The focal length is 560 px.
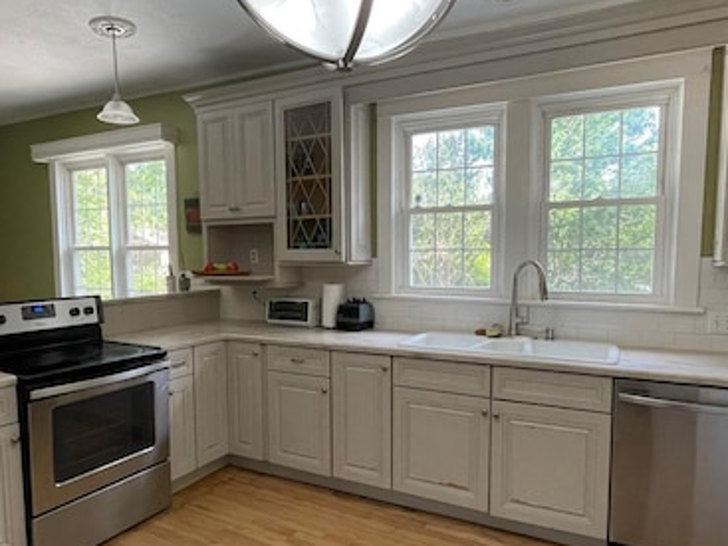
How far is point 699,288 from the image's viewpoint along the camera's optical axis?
2.76 metres

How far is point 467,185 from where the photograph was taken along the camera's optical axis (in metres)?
3.36

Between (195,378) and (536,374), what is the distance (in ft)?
6.04

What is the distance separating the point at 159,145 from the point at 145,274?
110 centimetres

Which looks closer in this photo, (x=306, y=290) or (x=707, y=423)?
(x=707, y=423)

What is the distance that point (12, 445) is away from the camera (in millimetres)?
2194

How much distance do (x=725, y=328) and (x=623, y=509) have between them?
1001 millimetres

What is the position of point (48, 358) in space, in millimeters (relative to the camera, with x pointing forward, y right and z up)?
(2537, -1463, -399)

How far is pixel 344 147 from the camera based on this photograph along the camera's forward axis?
10.9ft

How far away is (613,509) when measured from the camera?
241 centimetres

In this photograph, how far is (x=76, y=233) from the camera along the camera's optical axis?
5090 millimetres

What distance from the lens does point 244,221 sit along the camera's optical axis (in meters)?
3.66

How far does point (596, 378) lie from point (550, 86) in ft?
5.04

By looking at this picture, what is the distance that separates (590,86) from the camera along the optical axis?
2900mm

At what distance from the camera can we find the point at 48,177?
5063 mm

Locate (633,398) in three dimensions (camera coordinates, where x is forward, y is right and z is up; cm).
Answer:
(235, 112, -53)

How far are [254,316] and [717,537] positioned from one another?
2.87 metres

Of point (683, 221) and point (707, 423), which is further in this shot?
point (683, 221)

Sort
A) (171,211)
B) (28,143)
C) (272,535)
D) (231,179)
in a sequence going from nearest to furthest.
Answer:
(272,535)
(231,179)
(171,211)
(28,143)

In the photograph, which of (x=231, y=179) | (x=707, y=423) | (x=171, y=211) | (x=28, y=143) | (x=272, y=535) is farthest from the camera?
(x=28, y=143)

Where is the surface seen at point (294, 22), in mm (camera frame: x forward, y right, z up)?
(1206, -149, 524)

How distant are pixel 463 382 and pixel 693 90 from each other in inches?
69.0

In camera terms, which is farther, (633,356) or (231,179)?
(231,179)
